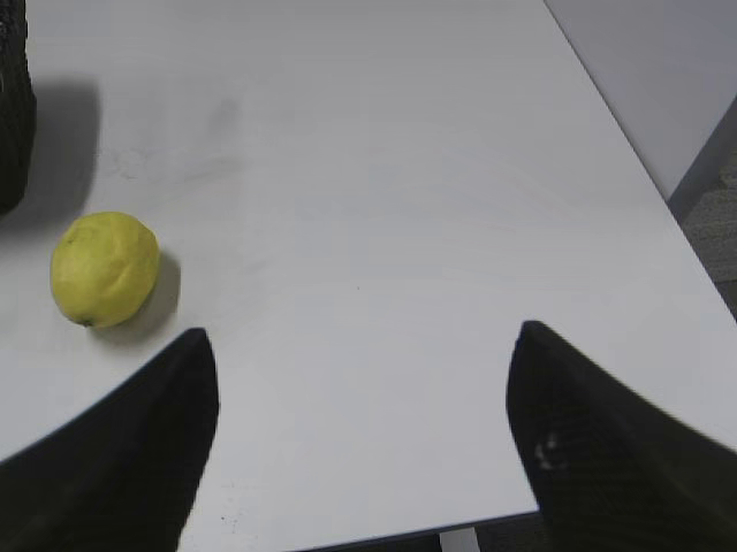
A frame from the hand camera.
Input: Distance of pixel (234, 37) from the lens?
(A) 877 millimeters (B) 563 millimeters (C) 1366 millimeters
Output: B
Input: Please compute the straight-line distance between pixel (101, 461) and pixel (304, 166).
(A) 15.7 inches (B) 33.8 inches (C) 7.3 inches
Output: A
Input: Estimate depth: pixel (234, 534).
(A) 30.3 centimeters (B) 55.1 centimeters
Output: A
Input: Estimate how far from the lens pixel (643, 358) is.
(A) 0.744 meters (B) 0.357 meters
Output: B
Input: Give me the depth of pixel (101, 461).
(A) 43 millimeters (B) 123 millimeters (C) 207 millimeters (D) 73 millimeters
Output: D
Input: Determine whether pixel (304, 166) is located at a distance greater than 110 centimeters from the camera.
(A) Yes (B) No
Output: B
